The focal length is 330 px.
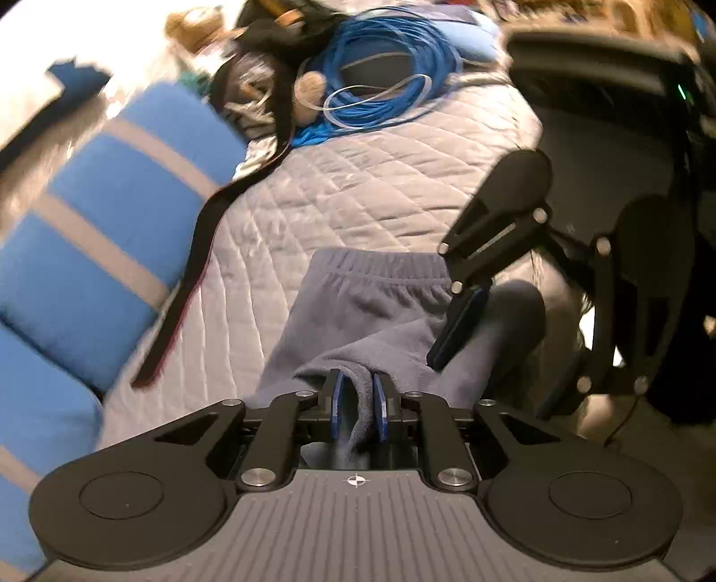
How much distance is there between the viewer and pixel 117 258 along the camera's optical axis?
43.7 centimetres

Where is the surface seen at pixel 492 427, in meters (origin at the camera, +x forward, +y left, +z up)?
(0.080, -0.037, -0.034)

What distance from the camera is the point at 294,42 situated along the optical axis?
0.555 metres

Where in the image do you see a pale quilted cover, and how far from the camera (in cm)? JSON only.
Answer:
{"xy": [358, 179], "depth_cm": 43.5}

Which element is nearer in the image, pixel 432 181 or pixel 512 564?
pixel 512 564

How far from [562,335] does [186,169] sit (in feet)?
2.068

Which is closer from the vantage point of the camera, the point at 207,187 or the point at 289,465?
the point at 289,465

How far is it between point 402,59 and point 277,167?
33.6cm

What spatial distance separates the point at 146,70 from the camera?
1.816 feet

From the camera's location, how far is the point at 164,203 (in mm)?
500

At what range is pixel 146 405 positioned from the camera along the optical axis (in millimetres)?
366

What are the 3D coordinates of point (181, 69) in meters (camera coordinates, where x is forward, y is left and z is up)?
(0.625, 0.454, 0.608)

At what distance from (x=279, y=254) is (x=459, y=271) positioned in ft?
0.938

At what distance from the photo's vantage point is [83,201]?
401 millimetres

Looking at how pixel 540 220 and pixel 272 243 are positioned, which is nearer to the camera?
pixel 540 220

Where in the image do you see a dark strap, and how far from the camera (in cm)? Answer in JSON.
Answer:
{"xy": [188, 278], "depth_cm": 48.9}

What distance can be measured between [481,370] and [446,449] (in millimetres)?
108

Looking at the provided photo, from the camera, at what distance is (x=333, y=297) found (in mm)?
255

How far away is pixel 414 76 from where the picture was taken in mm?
500
